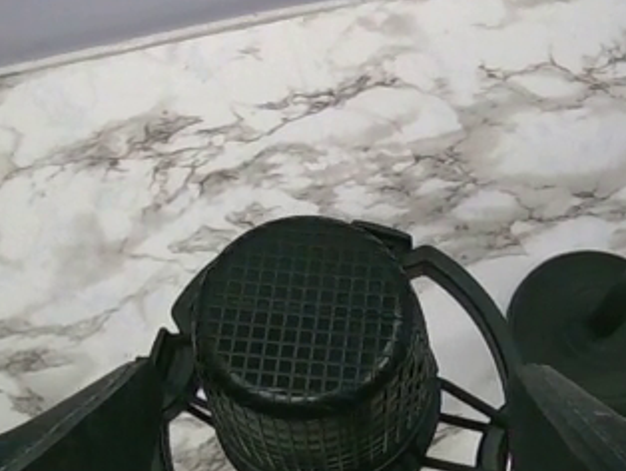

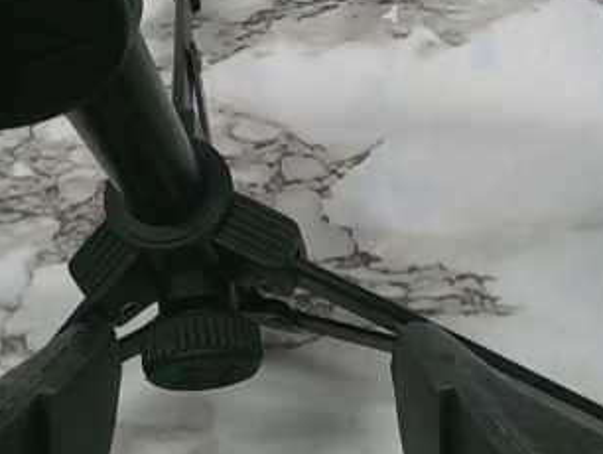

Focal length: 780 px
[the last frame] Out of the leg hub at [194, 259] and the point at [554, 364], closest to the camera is the leg hub at [194, 259].
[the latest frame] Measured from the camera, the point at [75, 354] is 123 mm away.
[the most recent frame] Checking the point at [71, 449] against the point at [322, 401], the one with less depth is the point at [71, 449].
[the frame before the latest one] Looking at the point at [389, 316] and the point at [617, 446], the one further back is the point at [389, 316].
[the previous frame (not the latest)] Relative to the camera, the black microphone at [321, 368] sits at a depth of 121 mm.
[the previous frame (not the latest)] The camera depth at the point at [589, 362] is 449 mm.
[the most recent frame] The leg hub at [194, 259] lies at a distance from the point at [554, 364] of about 100 mm.
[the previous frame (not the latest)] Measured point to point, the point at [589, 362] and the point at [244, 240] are 369 mm apart.
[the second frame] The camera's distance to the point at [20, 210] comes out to 217 mm.
